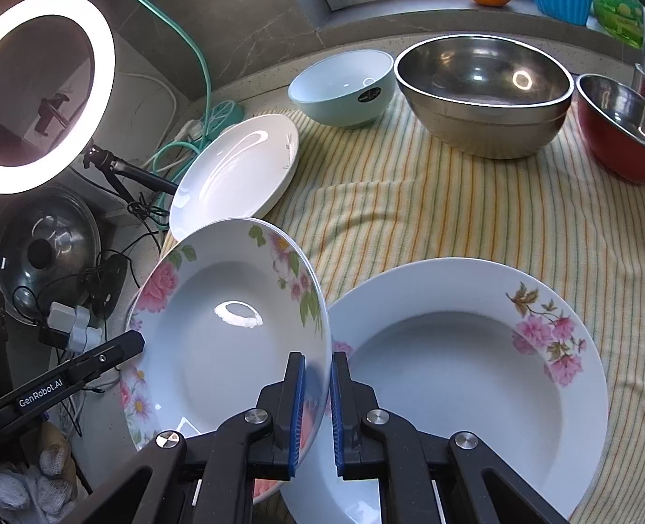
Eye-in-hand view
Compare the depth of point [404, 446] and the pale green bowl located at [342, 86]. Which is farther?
the pale green bowl located at [342, 86]
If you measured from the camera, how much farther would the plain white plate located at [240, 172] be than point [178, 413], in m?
0.156 metres
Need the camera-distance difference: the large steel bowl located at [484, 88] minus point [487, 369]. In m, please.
0.055 metres
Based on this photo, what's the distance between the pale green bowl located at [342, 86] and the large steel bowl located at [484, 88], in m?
0.150 metres
